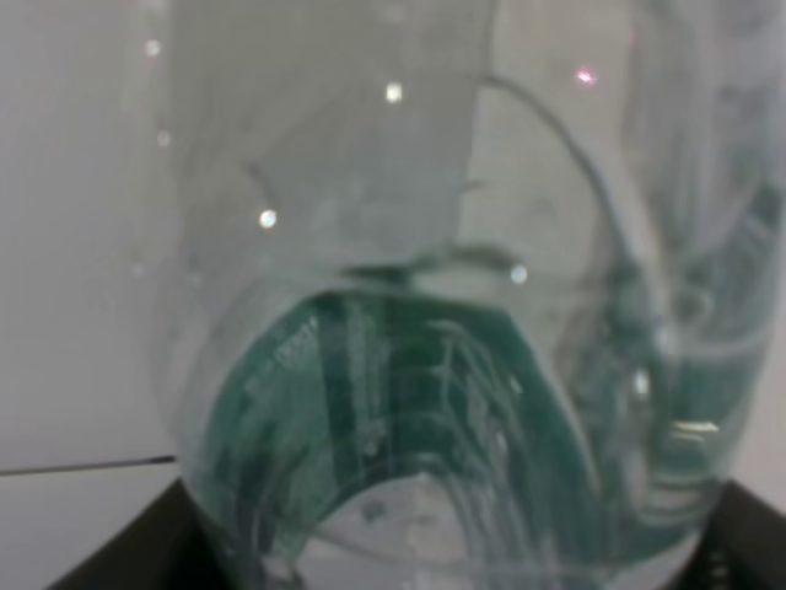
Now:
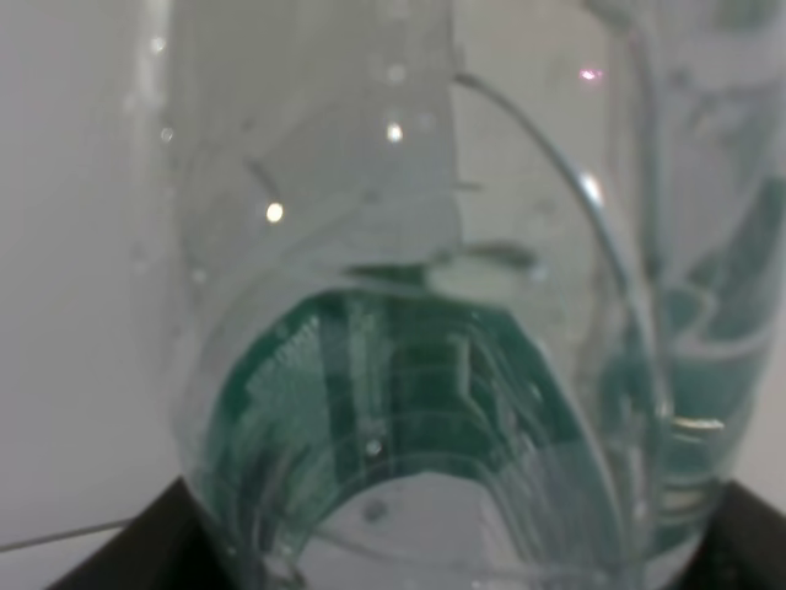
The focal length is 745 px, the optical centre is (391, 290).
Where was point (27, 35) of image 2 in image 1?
out of view
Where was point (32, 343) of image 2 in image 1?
out of view
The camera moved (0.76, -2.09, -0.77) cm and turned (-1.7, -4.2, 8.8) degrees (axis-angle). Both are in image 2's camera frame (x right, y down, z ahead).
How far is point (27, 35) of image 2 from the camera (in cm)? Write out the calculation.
In image 1: out of view, so can't triangulate
Depth by eye ≈ 19.3 cm
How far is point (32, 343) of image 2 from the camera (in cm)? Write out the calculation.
In image 1: out of view, so can't triangulate
Depth by eye ≈ 20.9 cm
